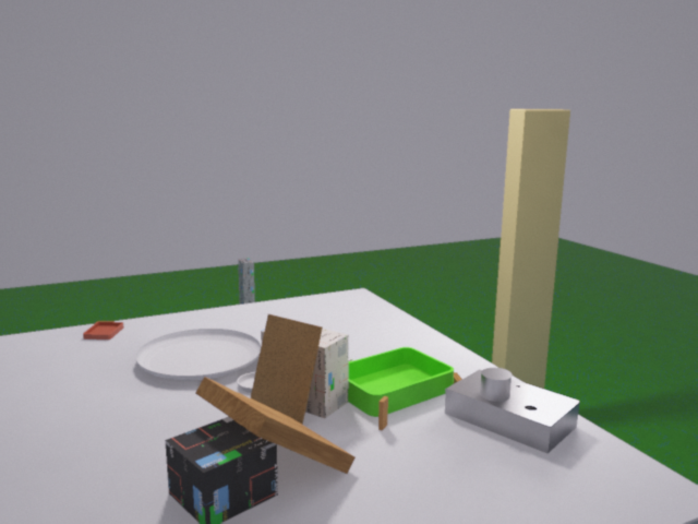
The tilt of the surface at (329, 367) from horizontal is 90 deg.
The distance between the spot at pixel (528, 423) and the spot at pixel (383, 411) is 23 cm.
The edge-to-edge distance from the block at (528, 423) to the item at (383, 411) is 11 cm.
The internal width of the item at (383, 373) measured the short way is 13 cm.
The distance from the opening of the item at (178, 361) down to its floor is 2 cm.
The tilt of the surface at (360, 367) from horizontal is 90 deg.
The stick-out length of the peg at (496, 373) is 4 cm.
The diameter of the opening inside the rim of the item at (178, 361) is 25 cm.
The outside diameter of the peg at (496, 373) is 5 cm.
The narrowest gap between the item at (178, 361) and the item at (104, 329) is 12 cm.
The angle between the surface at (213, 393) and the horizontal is 52 deg.
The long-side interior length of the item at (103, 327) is 7 cm.
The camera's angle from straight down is 76 deg.
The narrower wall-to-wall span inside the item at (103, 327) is 6 cm.
